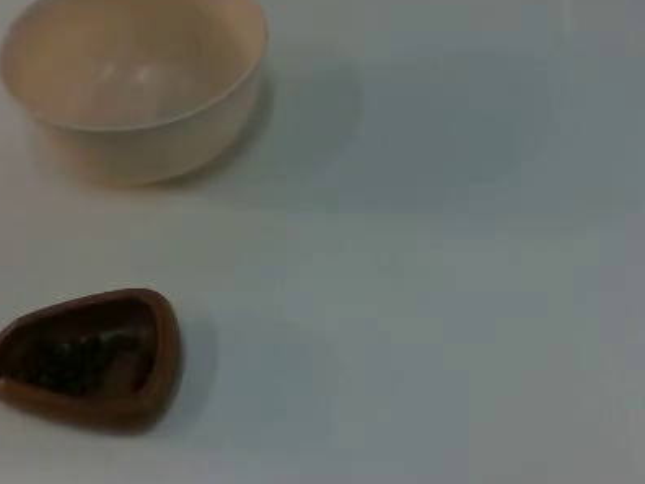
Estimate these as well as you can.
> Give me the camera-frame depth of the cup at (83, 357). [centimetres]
About 47.5 cm
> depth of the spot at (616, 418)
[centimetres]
About 44.5 cm
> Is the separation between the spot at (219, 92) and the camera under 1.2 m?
Yes
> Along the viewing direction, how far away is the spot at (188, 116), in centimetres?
About 50.3 cm
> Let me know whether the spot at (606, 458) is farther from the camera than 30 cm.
Yes
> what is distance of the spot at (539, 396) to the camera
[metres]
About 0.455 m
